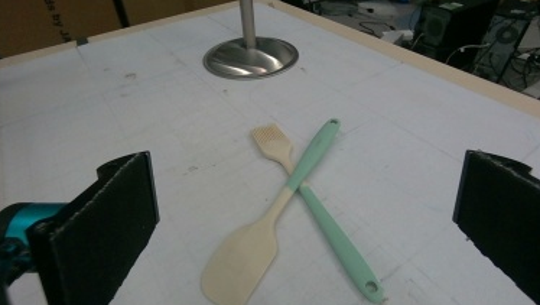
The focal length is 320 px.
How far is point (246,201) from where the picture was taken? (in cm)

27.4 centimeters.

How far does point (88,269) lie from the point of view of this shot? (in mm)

62 millimeters.

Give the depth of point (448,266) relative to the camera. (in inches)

8.7 inches.

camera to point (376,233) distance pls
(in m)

0.244 meters.

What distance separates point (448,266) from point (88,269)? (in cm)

23.4 centimeters.

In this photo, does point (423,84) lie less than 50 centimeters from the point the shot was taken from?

Yes.

